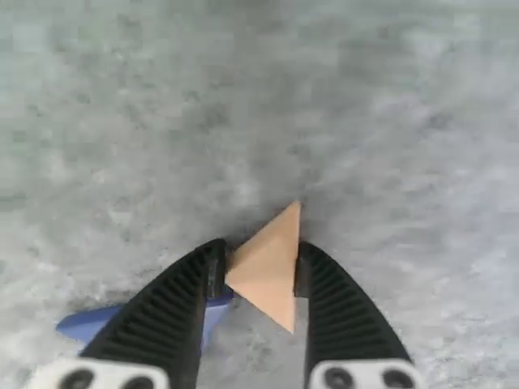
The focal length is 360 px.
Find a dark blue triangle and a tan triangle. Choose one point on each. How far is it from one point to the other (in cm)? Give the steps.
Dark blue triangle: at (90, 324), depth ≈ 13.3 cm
Tan triangle: at (272, 279), depth ≈ 11.6 cm
Difference across the image ≈ 6.9 cm
Depth difference = 13.3 − 11.6 = 1.7 cm
Total distance = √(difference across the image² + depth difference²) = √(6.9² + 1.7²) = 7.1 cm
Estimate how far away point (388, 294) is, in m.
0.130
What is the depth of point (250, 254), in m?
0.113
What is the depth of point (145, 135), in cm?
10.7
